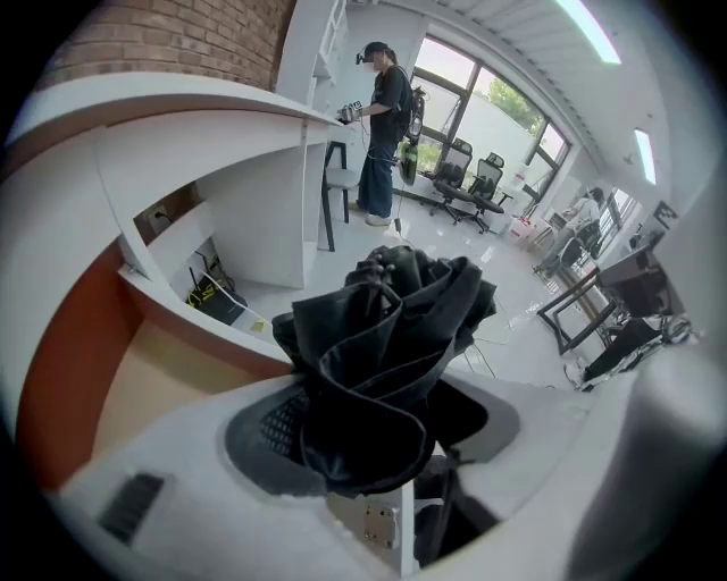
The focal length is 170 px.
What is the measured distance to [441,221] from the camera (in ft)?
7.184

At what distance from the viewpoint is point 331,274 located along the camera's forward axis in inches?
39.89

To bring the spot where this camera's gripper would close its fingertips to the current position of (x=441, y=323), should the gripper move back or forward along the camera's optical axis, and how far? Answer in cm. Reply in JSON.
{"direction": "back", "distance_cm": 2.5}

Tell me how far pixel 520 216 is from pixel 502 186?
28.29 inches

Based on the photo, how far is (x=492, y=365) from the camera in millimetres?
835

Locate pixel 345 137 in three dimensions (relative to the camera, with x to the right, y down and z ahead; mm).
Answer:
(-172, -1099, 1011)

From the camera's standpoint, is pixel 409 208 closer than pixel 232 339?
No

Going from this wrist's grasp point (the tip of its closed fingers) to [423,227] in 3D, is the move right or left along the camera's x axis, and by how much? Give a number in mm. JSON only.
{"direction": "right", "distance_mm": 609}

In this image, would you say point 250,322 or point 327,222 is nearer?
point 250,322

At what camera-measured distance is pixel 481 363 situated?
2.740ft

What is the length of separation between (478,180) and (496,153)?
0.931 m

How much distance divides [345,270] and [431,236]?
116.2 cm

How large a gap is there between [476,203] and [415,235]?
1.558 m

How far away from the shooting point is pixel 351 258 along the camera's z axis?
1161 mm

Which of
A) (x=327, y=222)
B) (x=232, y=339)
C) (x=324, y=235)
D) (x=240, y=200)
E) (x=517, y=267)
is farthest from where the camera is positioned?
(x=517, y=267)

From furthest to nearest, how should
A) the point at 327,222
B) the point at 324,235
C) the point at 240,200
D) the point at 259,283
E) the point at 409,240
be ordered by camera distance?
1. the point at 409,240
2. the point at 324,235
3. the point at 327,222
4. the point at 259,283
5. the point at 240,200

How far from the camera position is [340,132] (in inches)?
38.41

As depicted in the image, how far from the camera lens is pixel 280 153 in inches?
16.51

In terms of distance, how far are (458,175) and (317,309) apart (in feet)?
10.274

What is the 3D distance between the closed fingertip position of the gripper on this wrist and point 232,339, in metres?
0.130

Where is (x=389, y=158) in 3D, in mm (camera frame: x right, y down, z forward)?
(167, -1108, 1253)

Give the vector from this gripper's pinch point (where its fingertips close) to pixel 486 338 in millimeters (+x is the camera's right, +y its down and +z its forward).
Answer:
(757, 279, 860)

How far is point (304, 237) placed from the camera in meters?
1.010

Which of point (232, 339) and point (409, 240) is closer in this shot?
point (232, 339)

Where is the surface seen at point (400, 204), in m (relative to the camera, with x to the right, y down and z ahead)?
(0.427, -1.151, 2.213)

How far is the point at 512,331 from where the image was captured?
1.077 meters

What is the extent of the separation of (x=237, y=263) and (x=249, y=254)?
114 mm
